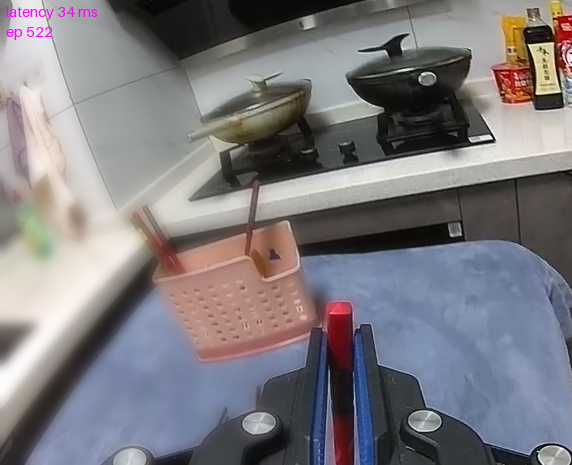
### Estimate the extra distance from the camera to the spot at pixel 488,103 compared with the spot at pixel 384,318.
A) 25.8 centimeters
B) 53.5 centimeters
B

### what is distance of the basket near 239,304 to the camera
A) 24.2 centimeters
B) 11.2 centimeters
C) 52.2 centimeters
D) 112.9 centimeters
C

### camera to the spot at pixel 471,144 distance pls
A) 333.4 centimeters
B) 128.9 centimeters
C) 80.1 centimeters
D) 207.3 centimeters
C

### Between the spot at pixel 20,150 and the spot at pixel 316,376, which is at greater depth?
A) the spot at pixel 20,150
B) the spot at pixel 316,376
A

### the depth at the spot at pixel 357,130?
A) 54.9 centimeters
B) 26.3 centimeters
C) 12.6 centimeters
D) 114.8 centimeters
D

